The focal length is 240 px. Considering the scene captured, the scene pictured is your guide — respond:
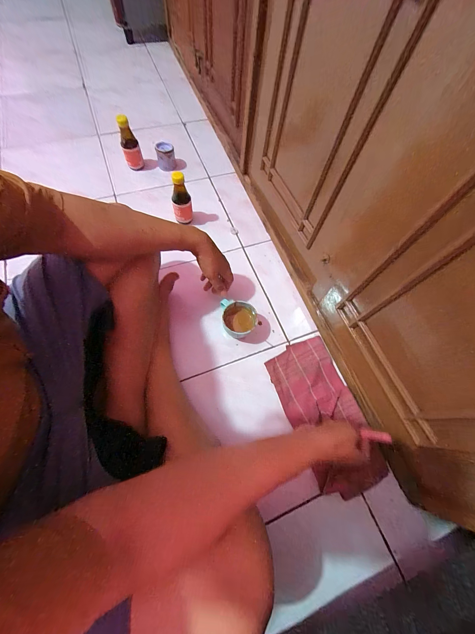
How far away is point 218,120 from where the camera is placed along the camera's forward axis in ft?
3.212

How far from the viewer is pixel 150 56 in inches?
53.80

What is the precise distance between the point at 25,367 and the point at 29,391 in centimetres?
3.4

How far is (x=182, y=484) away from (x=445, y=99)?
0.627 m

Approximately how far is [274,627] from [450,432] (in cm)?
41.7

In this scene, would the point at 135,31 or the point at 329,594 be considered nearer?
the point at 329,594

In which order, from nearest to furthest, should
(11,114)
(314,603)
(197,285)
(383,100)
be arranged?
(383,100) < (314,603) < (197,285) < (11,114)

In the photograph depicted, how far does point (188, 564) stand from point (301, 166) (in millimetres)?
1290

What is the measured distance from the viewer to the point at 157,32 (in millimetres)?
1272

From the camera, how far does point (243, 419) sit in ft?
1.713

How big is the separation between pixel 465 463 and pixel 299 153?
115.4cm

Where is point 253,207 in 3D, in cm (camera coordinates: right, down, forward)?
(5.2, -35.0, 77.6)

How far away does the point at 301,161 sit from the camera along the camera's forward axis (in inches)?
42.57

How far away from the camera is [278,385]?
1.814 feet

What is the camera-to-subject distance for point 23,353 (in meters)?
0.339

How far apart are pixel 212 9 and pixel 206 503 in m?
1.048

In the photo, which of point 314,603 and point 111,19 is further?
point 111,19

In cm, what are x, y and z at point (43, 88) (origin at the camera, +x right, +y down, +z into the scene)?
(-95.1, -111.6, 118.9)

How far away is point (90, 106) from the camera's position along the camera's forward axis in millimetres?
1100

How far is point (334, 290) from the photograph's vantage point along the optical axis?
1.946 feet

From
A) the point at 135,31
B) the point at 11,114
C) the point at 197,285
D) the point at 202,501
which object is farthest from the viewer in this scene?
the point at 135,31

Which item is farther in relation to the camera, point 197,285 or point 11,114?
point 11,114

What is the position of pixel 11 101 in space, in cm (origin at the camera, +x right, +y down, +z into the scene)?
(-99.6, -95.2, 107.1)
